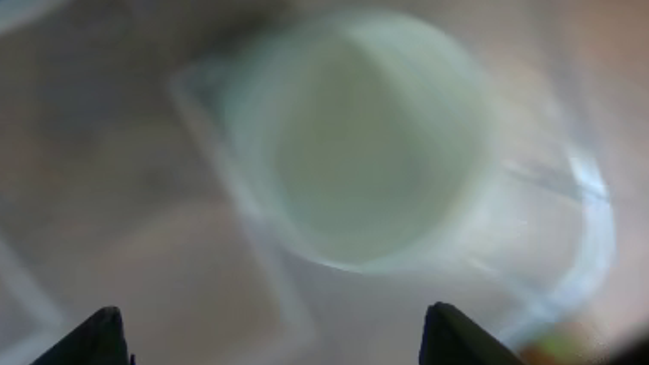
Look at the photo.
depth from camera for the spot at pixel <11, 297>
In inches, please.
It's roughly 9.7 in from the lens.
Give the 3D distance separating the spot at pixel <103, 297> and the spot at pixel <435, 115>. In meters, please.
Looks like 0.192 m.
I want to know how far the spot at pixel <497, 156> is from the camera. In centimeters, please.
Its depth is about 32.6 cm.
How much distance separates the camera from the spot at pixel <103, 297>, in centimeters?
26.4 cm or so.
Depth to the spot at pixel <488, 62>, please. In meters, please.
That's 0.305 m.
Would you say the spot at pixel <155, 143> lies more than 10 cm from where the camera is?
yes
